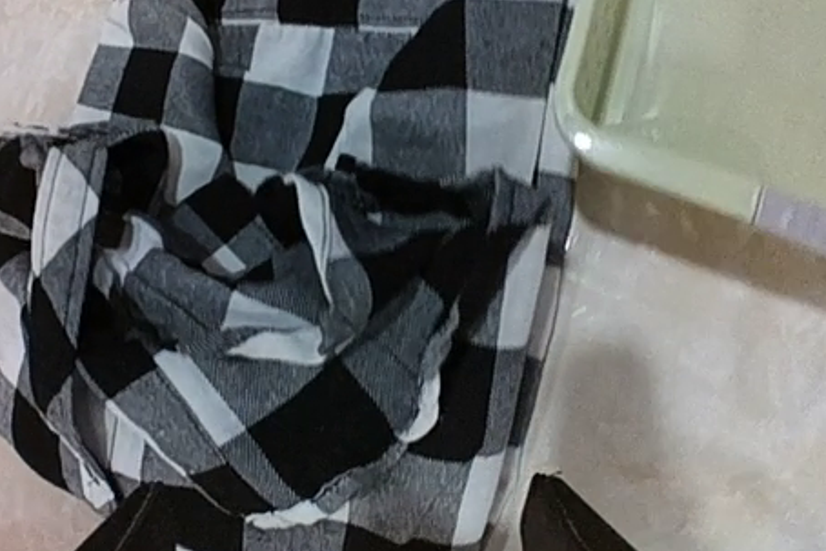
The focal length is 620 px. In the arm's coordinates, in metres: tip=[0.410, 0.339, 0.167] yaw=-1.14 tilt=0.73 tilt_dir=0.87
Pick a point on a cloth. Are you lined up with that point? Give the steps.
Cloth: at (268, 291)
Going straight down, the gripper lands at: (464, 423)
Gap right in the picture ~ -0.054 m
Gap up in the picture ~ 0.045 m
Picture right, in the arm's axes = (cos(yaw), sin(yaw)) = (cos(-1.14), sin(-1.14)) = (0.418, -0.909)
Picture up, in the arm's axes = (-sin(yaw), cos(yaw)) = (0.909, 0.418)
Move = gap right * picture right + gap up * picture up = -0.054 * (0.418, -0.909) + 0.045 * (0.909, 0.418) = (0.018, 0.068) m
Target = tip + move = (0.410, 0.339) + (0.018, 0.068) = (0.428, 0.407) m
Distance to move = sqrt(0.018**2 + 0.068**2) = 0.070 m
Lined up (within 0.02 m)? 0.070 >= 0.02, so no
